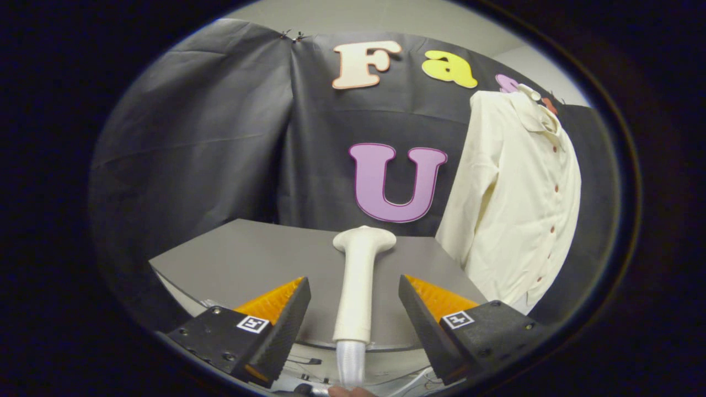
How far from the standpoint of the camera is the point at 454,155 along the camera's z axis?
51.4 centimetres

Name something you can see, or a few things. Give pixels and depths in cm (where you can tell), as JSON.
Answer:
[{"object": "cream shirt", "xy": [513, 204]}, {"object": "clear ribbed hose", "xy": [351, 366]}, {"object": "garment steamer", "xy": [358, 281], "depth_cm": 18.1}, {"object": "grey tabletop", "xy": [259, 264], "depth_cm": 24.4}]

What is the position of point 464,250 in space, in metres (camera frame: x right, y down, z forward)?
(0.183, 0.087, 0.262)

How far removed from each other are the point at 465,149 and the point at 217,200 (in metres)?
0.566

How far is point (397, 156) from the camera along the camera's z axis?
0.549 metres

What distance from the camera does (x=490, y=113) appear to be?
21.2 cm

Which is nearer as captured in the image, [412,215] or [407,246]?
[407,246]

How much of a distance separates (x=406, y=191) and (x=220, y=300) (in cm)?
57.5

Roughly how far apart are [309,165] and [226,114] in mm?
341

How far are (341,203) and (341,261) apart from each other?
1.186 feet

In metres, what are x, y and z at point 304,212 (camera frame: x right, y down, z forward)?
(-0.178, 0.027, 0.592)

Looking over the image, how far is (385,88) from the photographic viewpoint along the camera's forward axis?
0.487 metres

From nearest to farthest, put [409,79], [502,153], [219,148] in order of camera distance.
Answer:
[502,153] < [219,148] < [409,79]

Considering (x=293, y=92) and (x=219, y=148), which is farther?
(x=293, y=92)

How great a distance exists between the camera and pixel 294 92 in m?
0.490

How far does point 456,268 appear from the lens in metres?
0.257

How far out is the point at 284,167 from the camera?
52.4 centimetres

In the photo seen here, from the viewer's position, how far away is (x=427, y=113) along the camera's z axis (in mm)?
494
